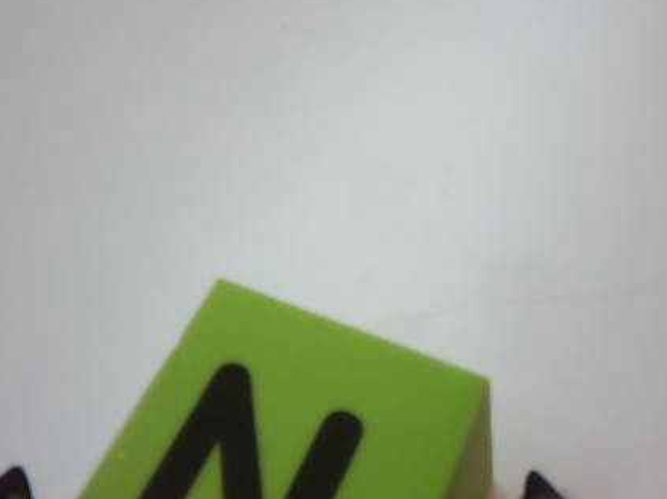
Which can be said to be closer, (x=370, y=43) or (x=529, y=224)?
(x=529, y=224)

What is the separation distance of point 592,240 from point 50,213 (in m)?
0.147

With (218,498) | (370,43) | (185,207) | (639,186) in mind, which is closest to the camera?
(218,498)

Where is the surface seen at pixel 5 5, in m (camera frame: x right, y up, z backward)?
(-0.123, 0.092, -0.268)

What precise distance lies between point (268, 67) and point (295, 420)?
14.4cm

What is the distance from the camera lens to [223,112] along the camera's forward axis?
21.7cm

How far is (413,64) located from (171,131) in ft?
0.247

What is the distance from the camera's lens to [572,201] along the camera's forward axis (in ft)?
0.582

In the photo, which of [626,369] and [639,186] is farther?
[639,186]

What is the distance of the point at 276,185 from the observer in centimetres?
19.8

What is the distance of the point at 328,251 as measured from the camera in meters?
0.182

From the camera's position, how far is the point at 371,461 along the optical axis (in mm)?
102

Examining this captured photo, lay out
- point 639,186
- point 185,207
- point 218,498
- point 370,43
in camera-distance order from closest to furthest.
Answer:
point 218,498, point 639,186, point 185,207, point 370,43

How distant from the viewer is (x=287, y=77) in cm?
22.0

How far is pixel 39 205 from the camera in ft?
0.687

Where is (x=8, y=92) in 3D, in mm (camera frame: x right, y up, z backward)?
(-108, 52, -240)

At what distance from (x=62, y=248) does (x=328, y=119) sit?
3.22 inches

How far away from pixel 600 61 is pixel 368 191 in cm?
7.7

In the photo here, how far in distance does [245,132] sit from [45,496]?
0.351ft

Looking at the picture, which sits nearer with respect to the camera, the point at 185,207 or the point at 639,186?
the point at 639,186

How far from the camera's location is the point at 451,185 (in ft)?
0.613

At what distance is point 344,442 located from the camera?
0.104m

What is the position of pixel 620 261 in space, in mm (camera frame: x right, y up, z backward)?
(66, -3, -166)
